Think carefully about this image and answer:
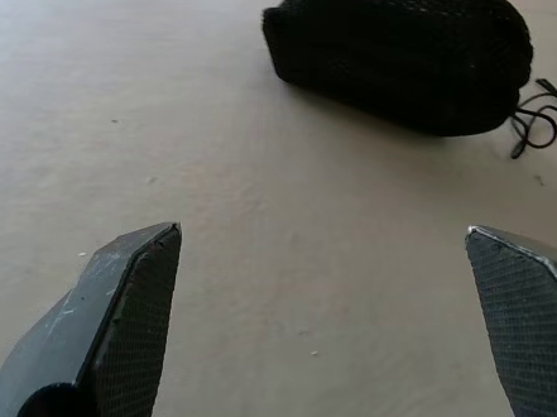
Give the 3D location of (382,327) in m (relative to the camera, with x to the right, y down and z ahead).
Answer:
(0.034, 0.039, 0.164)

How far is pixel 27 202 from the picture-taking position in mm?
157

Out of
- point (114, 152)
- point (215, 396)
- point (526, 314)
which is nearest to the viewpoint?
point (526, 314)

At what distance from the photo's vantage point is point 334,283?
171 millimetres

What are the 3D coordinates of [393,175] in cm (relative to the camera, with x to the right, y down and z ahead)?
(5.1, -1.5, 22.1)

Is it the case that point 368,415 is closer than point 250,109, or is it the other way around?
point 368,415

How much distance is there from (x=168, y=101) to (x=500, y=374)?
16.8cm

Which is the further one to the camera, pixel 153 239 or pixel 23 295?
pixel 23 295

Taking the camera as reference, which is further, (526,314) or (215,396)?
(215,396)

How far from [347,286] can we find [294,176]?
0.053 metres

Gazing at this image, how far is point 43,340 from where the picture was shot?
6.4 cm

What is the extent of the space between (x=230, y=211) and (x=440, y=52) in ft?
0.387

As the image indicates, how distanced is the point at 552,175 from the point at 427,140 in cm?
7.2

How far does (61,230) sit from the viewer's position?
15.4 centimetres

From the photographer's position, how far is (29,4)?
229 millimetres

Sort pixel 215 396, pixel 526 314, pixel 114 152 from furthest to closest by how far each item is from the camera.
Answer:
pixel 114 152, pixel 215 396, pixel 526 314

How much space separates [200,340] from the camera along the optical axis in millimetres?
143

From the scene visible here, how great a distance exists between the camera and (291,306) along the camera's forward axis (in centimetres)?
16.0

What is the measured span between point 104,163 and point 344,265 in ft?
0.306

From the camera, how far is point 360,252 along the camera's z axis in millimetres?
184

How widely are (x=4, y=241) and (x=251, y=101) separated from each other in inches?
4.87

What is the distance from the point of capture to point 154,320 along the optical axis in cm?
8.2

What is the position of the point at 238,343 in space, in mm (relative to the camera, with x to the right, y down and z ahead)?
(-12, 39, 146)
